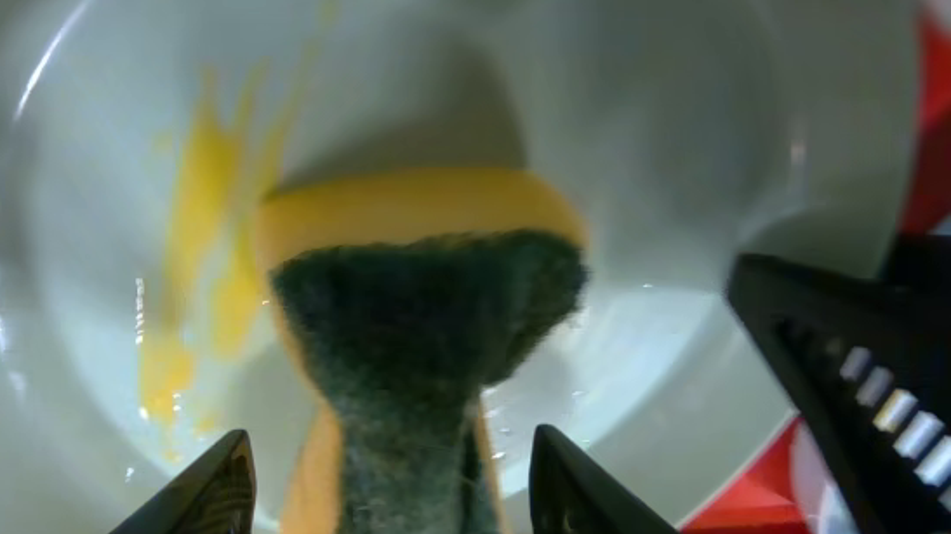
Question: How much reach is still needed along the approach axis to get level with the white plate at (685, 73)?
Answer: 47 mm

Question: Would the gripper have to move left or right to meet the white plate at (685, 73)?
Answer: right

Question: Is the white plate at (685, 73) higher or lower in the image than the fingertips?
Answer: higher

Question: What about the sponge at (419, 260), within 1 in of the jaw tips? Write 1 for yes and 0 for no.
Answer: 0

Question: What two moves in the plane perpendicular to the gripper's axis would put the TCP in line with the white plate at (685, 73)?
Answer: right 59 mm and up 56 mm

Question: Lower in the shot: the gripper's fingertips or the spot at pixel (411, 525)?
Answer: the spot at pixel (411, 525)

